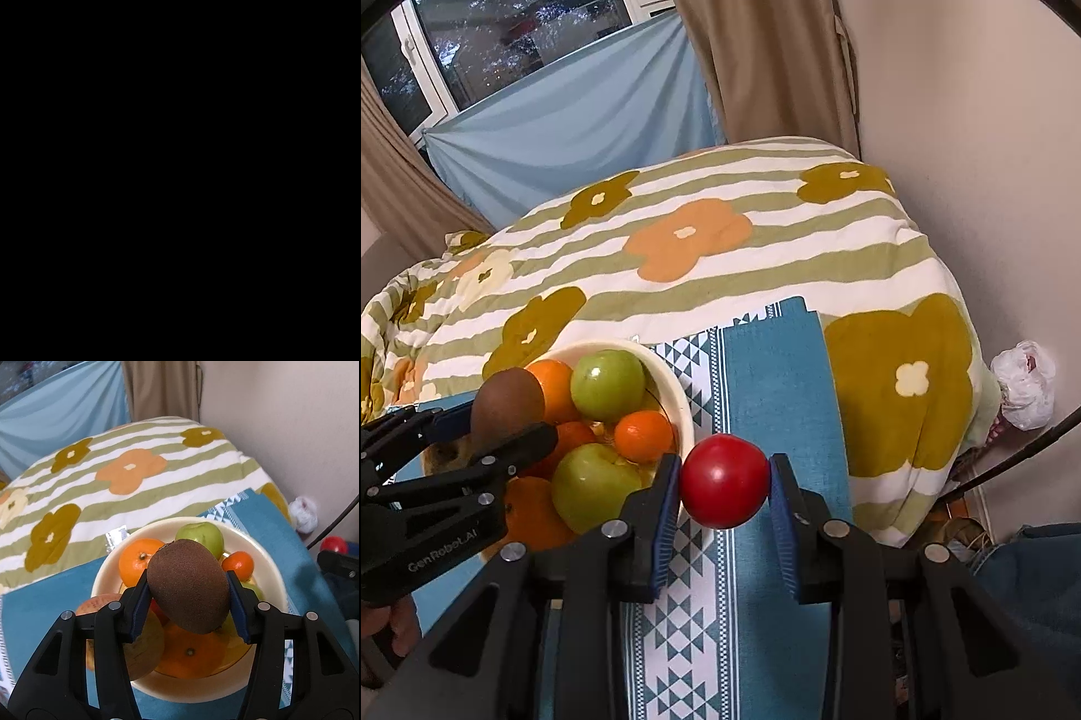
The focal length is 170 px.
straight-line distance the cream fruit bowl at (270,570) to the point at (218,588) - 10 centimeters
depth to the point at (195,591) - 9 centimeters
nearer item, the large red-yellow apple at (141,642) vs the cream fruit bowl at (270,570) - the large red-yellow apple
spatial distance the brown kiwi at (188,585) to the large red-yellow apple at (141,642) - 5 centimeters
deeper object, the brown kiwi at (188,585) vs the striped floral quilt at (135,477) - the striped floral quilt
